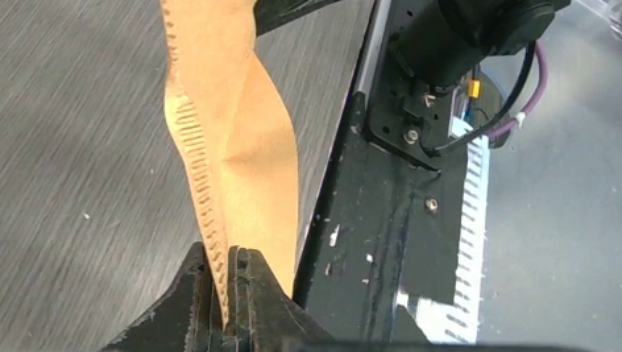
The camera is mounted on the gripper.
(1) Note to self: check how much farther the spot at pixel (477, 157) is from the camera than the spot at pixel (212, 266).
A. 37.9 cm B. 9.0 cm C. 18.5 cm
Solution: A
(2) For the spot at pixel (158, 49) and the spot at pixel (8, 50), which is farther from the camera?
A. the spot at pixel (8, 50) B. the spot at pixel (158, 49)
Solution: B
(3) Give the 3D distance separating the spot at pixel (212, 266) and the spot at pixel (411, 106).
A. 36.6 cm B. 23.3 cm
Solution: A
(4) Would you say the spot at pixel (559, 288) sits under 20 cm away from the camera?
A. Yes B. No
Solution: B
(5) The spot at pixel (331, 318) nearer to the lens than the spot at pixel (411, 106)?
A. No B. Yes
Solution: B
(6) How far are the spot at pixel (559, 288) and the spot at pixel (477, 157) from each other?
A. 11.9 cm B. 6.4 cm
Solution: A
